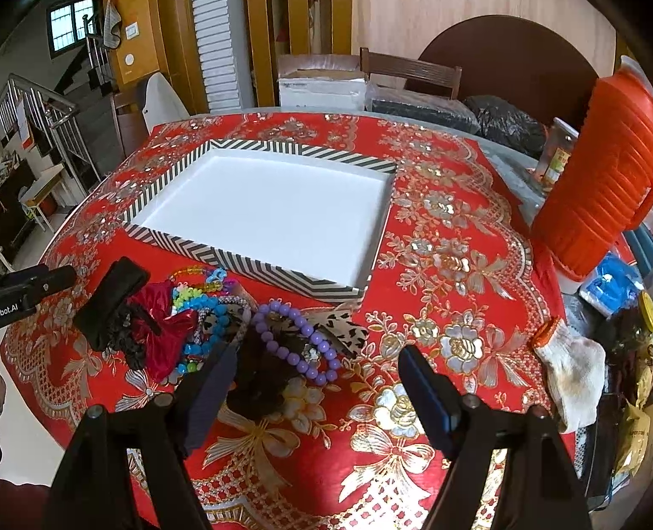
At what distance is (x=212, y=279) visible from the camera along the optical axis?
250 millimetres

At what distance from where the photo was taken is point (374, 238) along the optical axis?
28.8 centimetres

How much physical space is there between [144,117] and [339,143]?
1.118 m

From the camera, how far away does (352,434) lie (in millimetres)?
166

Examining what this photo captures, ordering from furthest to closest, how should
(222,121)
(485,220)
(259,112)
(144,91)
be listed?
(144,91), (259,112), (222,121), (485,220)

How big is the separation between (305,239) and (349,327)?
0.130m

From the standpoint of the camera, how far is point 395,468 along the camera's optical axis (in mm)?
147

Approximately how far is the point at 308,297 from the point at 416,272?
4.66 inches

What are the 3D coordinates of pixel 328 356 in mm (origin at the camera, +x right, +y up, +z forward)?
(2, -71, 192)

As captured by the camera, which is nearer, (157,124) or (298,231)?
(298,231)

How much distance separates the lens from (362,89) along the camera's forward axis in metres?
0.604

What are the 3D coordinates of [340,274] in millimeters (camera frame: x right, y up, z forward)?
(14, -10, 257)

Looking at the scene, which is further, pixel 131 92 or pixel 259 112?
pixel 131 92

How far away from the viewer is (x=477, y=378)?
191mm

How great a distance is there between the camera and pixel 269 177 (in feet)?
1.205

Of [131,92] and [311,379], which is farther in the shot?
[131,92]

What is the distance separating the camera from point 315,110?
1.890 ft

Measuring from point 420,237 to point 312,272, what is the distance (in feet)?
0.461

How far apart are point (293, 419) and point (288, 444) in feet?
0.069

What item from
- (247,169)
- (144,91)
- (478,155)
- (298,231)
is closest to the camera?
(298,231)

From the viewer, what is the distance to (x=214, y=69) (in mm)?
885

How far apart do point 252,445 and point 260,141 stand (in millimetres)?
393

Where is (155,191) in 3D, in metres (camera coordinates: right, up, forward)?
(-0.255, 0.115, 0.320)
